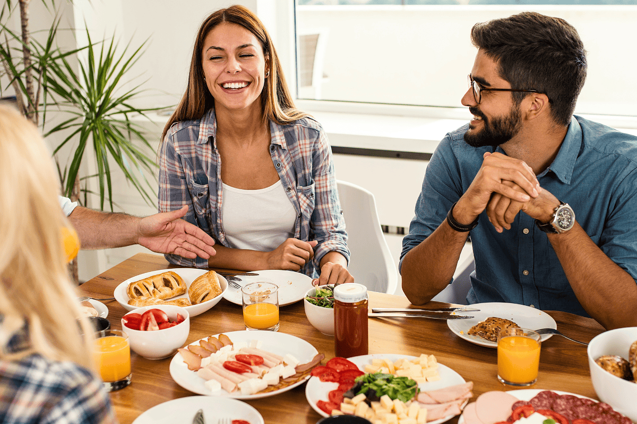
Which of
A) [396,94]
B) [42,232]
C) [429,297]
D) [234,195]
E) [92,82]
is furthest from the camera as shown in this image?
[396,94]

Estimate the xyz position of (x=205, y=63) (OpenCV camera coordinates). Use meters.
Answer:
(-0.39, -0.52, 1.88)

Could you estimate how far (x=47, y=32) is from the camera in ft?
9.83

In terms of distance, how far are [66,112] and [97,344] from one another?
251 cm

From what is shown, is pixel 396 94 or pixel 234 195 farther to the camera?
pixel 396 94

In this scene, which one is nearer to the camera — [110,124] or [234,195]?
[234,195]

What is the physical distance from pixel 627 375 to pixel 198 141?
145cm

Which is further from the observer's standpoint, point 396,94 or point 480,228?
point 396,94

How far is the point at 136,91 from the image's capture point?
126 inches

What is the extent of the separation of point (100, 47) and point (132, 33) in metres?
0.21

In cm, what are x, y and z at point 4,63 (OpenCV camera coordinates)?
(-160, -76, 276)

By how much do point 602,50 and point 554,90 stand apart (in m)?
1.41

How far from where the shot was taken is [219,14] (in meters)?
1.86

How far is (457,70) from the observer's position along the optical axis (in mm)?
2846

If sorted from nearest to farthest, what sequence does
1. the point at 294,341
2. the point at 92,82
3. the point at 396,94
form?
the point at 294,341 → the point at 92,82 → the point at 396,94

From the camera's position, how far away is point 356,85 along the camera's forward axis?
308cm

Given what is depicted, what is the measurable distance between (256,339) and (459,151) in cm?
86

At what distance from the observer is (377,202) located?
9.10ft

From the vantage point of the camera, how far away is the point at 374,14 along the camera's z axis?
9.59 ft

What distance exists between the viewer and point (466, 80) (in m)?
2.81

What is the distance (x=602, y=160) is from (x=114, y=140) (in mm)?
2083

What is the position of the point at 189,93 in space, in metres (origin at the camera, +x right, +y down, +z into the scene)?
(-0.47, -0.43, 1.97)

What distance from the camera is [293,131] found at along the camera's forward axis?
1.94 meters
